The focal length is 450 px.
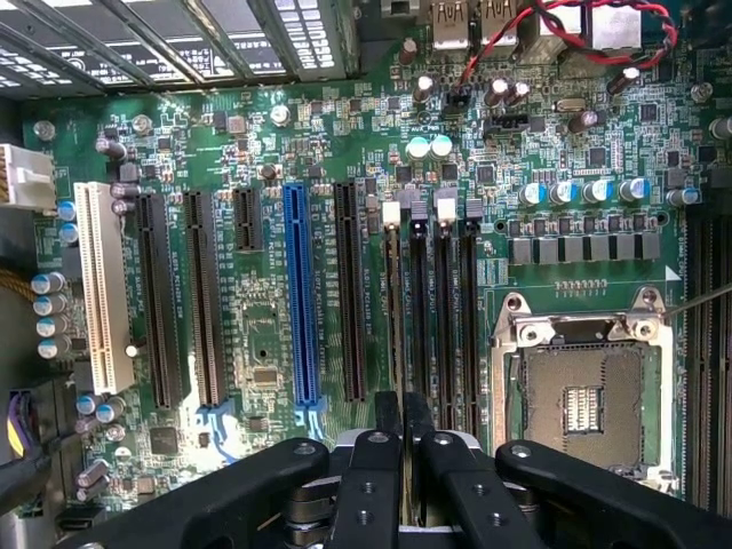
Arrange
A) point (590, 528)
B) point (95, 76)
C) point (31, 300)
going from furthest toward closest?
point (31, 300), point (95, 76), point (590, 528)

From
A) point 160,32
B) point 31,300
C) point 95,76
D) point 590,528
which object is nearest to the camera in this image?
point 590,528

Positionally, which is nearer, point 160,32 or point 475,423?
point 160,32

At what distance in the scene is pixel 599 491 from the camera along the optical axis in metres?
0.086

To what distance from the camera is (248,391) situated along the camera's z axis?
197mm

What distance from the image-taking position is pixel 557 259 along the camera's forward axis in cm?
18.3

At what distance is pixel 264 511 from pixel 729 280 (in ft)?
0.656

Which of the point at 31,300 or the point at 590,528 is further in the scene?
the point at 31,300

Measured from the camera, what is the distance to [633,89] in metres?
0.182

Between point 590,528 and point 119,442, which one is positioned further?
point 119,442

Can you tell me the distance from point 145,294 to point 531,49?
18.1 cm

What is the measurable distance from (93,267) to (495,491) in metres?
0.171

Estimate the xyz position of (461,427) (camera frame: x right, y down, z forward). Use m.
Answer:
(0.041, 0.063, 0.192)

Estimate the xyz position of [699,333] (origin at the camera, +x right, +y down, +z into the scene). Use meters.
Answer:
(0.140, 0.023, 0.187)

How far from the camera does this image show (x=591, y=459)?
192 millimetres

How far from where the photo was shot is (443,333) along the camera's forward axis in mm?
189

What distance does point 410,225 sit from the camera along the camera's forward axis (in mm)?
181

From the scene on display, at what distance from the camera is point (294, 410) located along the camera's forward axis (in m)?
0.197

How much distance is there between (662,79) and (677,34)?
0.018 metres

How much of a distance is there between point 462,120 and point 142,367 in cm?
17.4

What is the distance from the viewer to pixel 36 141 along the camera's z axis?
191mm

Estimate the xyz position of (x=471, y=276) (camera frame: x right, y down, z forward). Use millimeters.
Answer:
(44, -1, 187)

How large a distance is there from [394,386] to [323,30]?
13.7 cm
